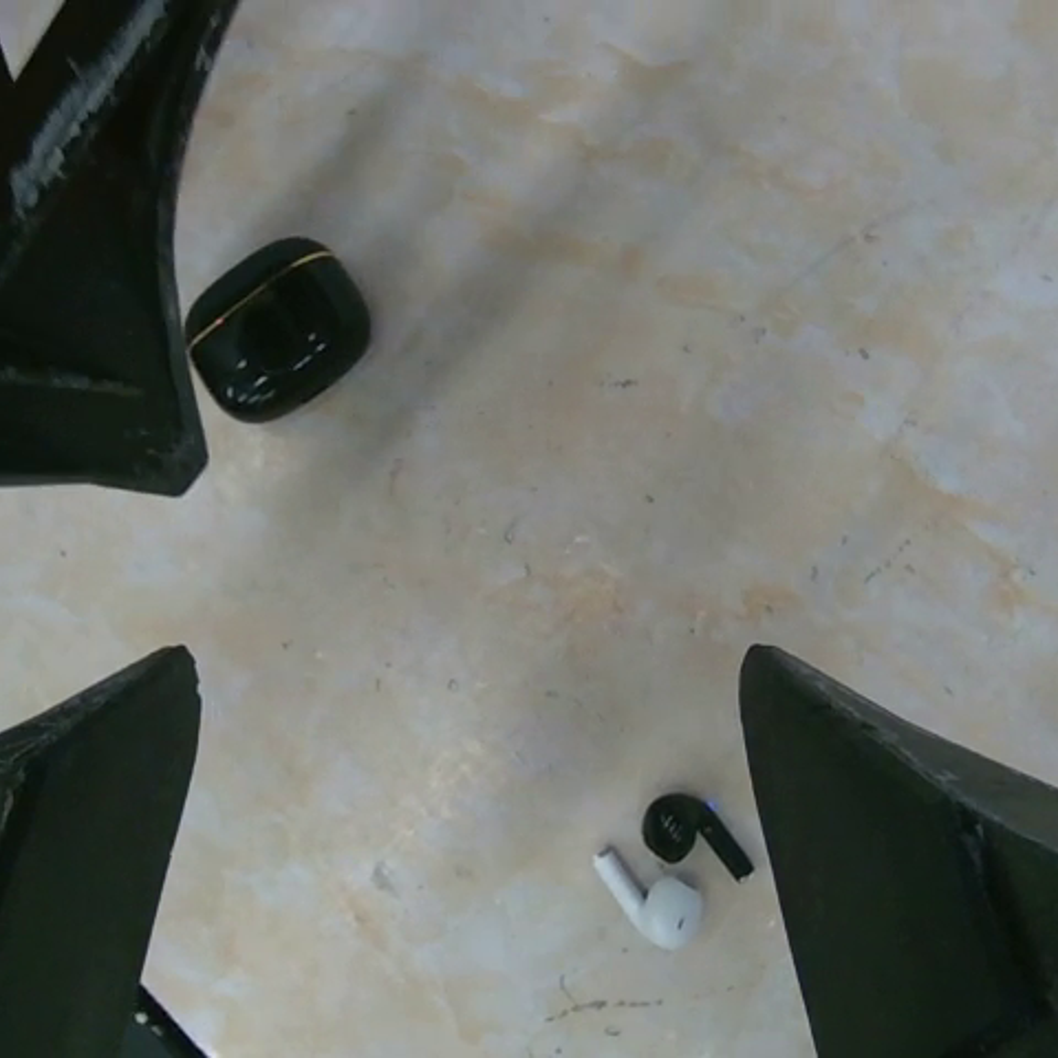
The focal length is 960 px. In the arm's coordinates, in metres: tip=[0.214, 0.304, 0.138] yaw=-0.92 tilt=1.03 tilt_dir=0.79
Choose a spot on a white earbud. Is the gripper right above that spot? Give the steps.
White earbud: at (666, 909)
Where the gripper would land: (574, 669)
Offset right in the image: about 0.025 m
Offset up in the image: about -0.062 m
Image right, in the arm's axes = (cos(yaw), sin(yaw)) = (cos(-0.92), sin(-0.92)) = (0.606, -0.796)
Image up, in the arm's axes = (-sin(yaw), cos(yaw)) = (0.796, 0.606)
Move = offset right * image right + offset up * image up = 0.025 * (0.606, -0.796) + (-0.062) * (0.796, 0.606) = (-0.034, -0.057) m
Target = tip + move = (0.214, 0.304) + (-0.034, -0.057) = (0.180, 0.247) m
Length of the move = sqrt((-0.034)^2 + (-0.057)^2) = 0.066 m
Lined up (within 0.02 m)? 0.066 >= 0.02, so no
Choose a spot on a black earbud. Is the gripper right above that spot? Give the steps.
Black earbud: at (677, 816)
Where the gripper would land: (574, 669)
Offset right in the image: about 0.028 m
Offset up in the image: about -0.039 m
Image right, in the arm's axes = (cos(yaw), sin(yaw)) = (cos(-0.92), sin(-0.92)) = (0.606, -0.796)
Image up, in the arm's axes = (-sin(yaw), cos(yaw)) = (0.796, 0.606)
Move = offset right * image right + offset up * image up = 0.028 * (0.606, -0.796) + (-0.039) * (0.796, 0.606) = (-0.014, -0.046) m
Target = tip + move = (0.214, 0.304) + (-0.014, -0.046) = (0.200, 0.258) m
Length of the move = sqrt((-0.014)^2 + (-0.046)^2) = 0.048 m
Lined up (within 0.02 m)? 0.048 >= 0.02, so no
